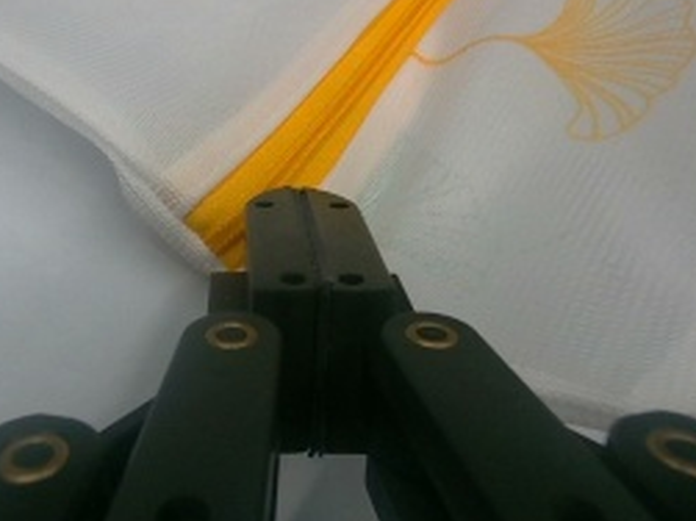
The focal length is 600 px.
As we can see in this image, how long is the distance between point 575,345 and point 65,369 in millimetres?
83

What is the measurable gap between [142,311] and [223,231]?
0.019 metres

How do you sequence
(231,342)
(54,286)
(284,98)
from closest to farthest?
(231,342) < (54,286) < (284,98)

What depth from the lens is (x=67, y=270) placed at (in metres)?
0.100

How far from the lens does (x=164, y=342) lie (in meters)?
0.098

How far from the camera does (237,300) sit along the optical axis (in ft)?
0.264

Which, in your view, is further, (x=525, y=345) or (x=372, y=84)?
(x=372, y=84)

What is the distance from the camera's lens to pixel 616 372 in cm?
10.3

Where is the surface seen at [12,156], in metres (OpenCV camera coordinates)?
(-0.063, -0.020, 0.104)

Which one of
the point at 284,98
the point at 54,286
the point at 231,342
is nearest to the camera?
the point at 231,342

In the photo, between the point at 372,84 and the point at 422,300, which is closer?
the point at 422,300

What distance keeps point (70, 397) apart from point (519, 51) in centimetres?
12.2

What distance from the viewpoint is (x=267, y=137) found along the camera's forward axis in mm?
112

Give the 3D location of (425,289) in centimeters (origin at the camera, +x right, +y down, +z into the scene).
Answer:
(1.3, 0.5, 10.4)

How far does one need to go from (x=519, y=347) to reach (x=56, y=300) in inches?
3.07

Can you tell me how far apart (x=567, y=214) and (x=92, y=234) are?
8.6 cm

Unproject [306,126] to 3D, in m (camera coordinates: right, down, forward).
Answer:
(-0.008, -0.026, 0.115)

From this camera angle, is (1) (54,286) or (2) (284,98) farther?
(2) (284,98)

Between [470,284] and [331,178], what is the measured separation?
3.1cm

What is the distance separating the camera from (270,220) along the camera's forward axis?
9.1 cm

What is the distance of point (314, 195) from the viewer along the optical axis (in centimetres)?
9.9

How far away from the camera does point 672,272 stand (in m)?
0.115

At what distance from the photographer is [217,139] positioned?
10.8cm
